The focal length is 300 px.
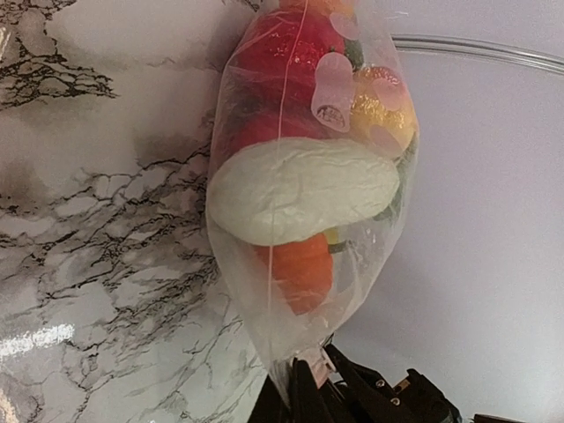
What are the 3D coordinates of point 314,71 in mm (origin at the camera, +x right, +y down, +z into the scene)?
(16, -85, 160)

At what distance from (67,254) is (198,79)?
139mm

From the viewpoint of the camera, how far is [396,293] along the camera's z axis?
0.640 m

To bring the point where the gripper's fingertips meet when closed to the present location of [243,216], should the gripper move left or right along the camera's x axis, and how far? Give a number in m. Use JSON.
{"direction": "left", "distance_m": 0.021}

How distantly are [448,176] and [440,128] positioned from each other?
11.0cm

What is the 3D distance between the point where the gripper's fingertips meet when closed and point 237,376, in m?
0.254

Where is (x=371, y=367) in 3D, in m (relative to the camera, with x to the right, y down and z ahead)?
(0.212, 0.376, 0.667)

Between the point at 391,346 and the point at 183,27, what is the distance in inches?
28.60

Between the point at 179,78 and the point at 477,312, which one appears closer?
the point at 179,78

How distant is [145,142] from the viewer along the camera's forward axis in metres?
0.158

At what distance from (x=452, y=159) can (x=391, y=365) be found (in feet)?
1.666

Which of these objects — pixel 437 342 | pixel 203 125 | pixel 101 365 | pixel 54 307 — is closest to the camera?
pixel 54 307

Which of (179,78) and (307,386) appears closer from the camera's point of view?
(307,386)

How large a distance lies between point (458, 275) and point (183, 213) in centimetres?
60.5

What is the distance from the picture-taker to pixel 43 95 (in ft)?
0.314

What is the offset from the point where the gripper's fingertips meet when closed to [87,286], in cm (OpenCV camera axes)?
(-11.0, -1.5, 4.1)

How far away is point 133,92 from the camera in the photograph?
0.141 meters

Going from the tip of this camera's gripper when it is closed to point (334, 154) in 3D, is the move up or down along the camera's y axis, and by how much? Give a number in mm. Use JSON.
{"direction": "up", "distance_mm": 85}

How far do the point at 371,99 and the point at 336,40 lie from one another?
0.047m

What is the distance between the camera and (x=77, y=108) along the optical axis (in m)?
0.113

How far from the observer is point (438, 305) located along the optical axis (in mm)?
598

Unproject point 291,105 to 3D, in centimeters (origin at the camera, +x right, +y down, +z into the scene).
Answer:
(0.2, -6.1, 15.3)

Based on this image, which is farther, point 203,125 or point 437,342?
point 437,342

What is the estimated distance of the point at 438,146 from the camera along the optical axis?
58.9 cm

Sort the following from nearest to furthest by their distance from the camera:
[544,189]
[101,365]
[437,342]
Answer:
[101,365]
[544,189]
[437,342]

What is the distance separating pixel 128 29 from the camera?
0.125 meters

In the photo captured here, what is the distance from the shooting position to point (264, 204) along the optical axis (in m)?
0.137
